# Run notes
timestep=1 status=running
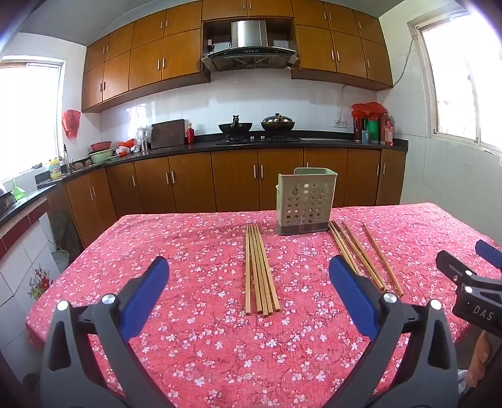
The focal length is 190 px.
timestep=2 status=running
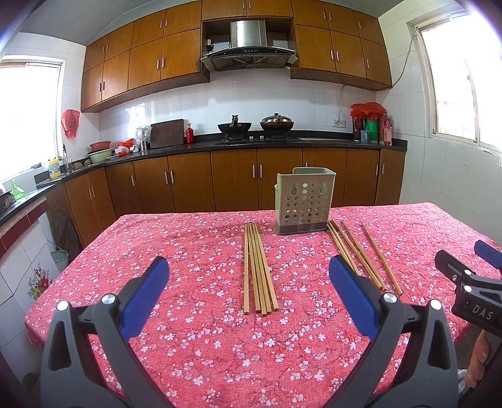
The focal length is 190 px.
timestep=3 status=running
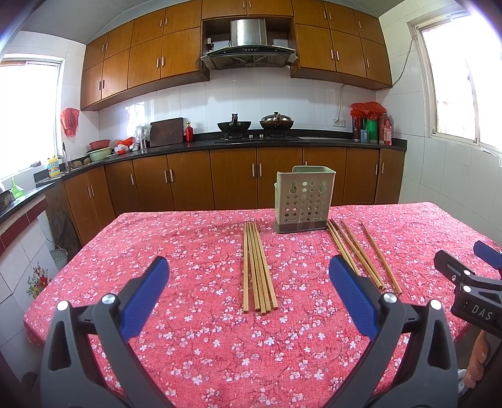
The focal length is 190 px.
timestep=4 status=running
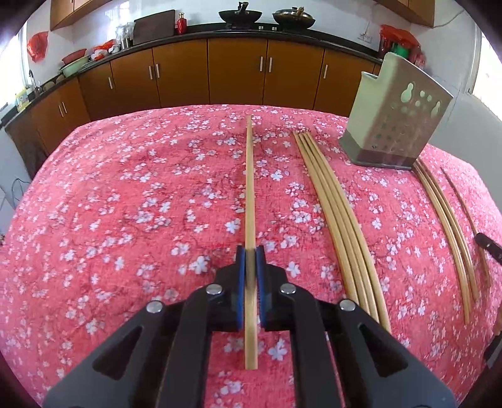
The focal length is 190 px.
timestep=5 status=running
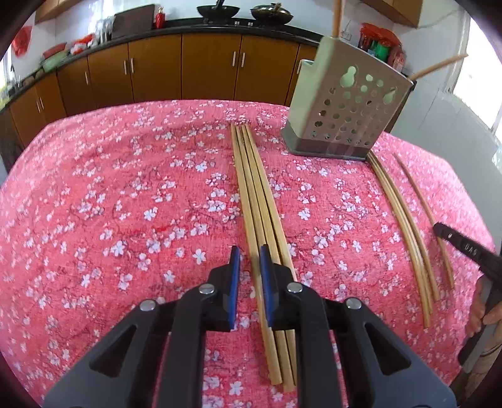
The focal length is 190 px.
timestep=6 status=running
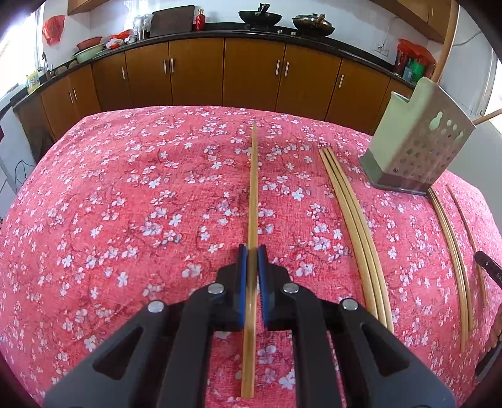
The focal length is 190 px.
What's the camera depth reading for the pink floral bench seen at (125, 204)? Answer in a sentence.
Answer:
The pink floral bench seen at (125, 204) sits about 141 millimeters away.
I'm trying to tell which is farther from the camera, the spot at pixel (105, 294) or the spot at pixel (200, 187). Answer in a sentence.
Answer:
It's the spot at pixel (200, 187).
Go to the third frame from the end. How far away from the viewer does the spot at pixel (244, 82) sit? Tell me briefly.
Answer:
Close to 1103 millimeters.
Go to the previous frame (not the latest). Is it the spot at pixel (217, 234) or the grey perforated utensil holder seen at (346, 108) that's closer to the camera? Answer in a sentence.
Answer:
The spot at pixel (217, 234) is in front.
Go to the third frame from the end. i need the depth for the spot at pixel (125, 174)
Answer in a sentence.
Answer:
It's about 172 millimeters away.
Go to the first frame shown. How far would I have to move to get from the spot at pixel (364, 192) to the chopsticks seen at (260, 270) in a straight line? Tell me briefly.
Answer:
Looks like 1688 millimeters.
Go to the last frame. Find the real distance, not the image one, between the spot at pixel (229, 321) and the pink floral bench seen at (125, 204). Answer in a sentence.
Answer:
My estimate is 134 millimeters.
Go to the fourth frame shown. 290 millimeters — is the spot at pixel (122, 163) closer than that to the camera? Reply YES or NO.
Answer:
YES
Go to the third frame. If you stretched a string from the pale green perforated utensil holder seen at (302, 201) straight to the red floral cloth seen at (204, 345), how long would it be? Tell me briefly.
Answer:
Straight line: 335 millimeters.
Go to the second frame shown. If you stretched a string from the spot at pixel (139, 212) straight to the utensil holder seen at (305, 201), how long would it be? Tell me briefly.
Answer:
Estimated: 1756 millimeters.
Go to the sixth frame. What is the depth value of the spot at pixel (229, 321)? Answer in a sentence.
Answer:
I'd say 62 millimeters.
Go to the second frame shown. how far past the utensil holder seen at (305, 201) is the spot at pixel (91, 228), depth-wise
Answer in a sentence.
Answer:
The spot at pixel (91, 228) sits 886 millimeters further back.
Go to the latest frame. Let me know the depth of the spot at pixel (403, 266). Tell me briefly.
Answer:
Roughly 127 millimeters.
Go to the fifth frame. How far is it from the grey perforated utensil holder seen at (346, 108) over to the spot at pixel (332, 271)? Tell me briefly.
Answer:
Approximately 164 millimeters.
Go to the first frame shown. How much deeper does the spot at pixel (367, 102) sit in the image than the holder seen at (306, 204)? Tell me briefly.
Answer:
Just about 1375 millimeters.
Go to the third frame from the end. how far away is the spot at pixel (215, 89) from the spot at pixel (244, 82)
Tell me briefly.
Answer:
Somewhere around 200 millimeters.
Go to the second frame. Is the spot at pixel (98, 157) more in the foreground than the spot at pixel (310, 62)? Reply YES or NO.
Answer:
NO
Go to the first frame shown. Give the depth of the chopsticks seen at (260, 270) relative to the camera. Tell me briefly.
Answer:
Roughly 318 millimeters from the viewpoint.
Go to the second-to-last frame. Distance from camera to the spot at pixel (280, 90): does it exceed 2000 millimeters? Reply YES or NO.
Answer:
NO
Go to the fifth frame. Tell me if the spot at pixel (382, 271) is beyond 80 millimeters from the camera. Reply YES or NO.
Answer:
YES
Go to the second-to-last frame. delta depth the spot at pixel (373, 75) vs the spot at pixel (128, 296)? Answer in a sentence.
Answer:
The spot at pixel (373, 75) is farther by 31 millimeters.
